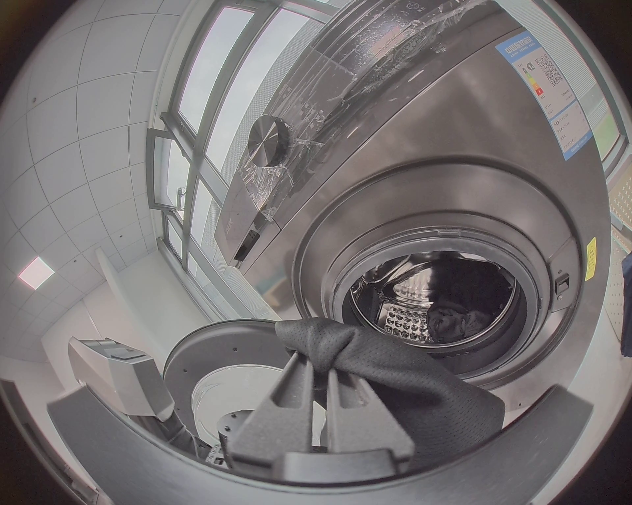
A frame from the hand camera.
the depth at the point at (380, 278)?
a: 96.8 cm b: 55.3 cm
b: 55.3 cm
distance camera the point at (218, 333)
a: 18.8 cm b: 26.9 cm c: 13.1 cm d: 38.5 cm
b: 26.9 cm
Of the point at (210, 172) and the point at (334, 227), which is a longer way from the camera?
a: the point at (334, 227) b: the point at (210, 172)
b: the point at (210, 172)
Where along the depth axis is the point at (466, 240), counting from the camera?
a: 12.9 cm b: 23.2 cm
a: 12.9 cm
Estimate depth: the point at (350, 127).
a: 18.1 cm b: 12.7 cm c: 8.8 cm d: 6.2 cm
b: 12.7 cm
